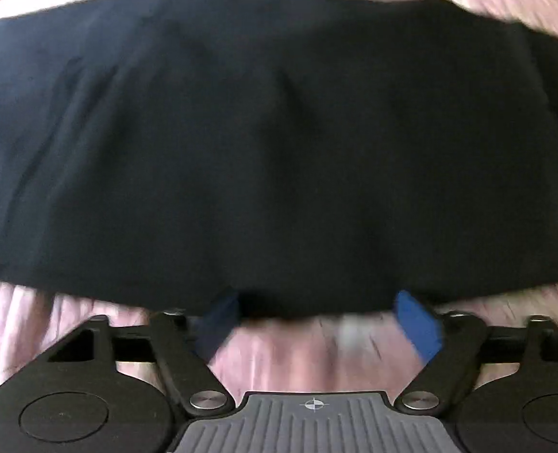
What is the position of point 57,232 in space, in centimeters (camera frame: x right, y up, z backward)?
(-13.8, -0.3, -19.3)

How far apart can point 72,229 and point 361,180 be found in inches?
6.63

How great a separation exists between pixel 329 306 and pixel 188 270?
0.229 ft

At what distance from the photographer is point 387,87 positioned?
19.0 centimetres

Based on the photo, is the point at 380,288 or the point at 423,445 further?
the point at 380,288

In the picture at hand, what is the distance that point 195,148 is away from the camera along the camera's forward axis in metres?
0.194

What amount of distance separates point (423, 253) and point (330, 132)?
8.0cm

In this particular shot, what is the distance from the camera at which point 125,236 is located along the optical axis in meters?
0.185

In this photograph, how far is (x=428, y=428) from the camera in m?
0.049

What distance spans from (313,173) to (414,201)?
53mm

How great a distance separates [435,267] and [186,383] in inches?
5.09

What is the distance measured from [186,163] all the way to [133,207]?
3.9 centimetres

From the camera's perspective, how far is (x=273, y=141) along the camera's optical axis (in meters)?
0.187

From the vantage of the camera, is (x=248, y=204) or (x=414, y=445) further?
(x=248, y=204)

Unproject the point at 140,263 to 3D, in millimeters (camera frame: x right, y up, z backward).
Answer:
(-72, -18, -175)

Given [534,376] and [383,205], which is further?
[383,205]

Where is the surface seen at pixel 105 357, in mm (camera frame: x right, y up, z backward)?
(-41, -30, -73)

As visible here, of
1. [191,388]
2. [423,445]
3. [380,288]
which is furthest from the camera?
[380,288]

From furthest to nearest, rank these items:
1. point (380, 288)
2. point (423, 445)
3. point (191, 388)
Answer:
point (380, 288), point (191, 388), point (423, 445)

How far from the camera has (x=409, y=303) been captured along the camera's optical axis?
113mm

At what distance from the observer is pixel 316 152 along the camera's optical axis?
7.26 inches

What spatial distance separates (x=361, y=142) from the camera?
182mm

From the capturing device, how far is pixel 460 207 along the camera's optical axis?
165 mm
